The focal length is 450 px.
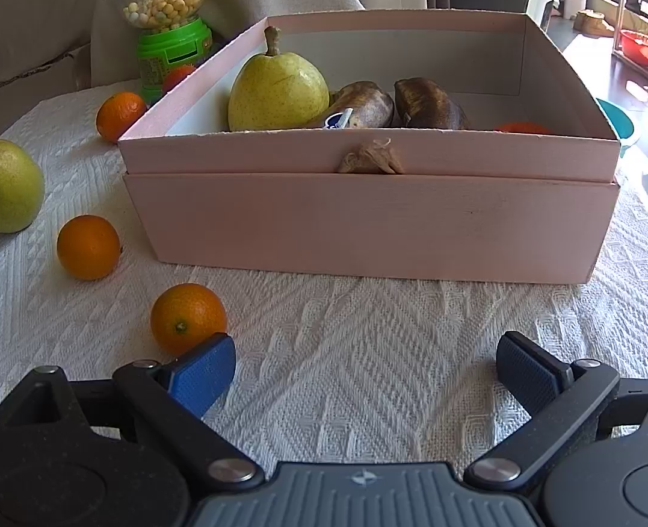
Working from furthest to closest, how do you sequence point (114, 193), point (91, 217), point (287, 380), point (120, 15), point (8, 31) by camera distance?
point (8, 31), point (120, 15), point (114, 193), point (91, 217), point (287, 380)

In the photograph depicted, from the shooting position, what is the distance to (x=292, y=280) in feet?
0.64

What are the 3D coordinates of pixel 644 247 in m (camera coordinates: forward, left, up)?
(0.176, -0.154, 0.005)

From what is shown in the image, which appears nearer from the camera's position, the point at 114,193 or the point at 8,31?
the point at 114,193

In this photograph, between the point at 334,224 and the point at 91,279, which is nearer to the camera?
the point at 334,224

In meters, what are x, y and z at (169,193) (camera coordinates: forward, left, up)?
(0.178, 0.065, 0.028)

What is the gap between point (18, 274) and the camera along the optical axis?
22.1 cm

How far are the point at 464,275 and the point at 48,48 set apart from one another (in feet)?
4.15

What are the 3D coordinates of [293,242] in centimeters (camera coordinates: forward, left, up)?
(18.2, 1.2, 0.9)

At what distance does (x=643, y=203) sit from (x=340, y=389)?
0.627 feet

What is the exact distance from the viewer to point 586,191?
137mm

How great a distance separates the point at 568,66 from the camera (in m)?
0.18

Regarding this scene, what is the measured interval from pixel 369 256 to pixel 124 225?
0.15 m

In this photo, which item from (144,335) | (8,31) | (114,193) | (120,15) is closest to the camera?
(144,335)

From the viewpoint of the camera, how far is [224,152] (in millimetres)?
161

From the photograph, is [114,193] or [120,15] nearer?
[114,193]

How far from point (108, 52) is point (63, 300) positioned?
0.35m

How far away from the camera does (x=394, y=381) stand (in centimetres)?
15.2

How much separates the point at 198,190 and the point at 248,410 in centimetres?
8.7

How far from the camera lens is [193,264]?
206 millimetres

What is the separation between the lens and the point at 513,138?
0.13m

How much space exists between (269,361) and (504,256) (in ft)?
0.32

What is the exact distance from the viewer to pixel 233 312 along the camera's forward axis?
0.18 meters
